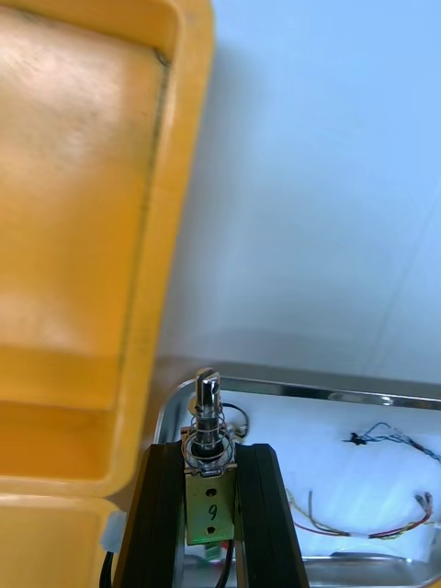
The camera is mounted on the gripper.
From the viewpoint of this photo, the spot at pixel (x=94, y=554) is 36 cm away.
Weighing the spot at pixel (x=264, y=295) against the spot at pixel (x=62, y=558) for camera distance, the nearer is the spot at pixel (x=264, y=295).
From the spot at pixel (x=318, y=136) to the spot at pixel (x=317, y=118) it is 1 cm.
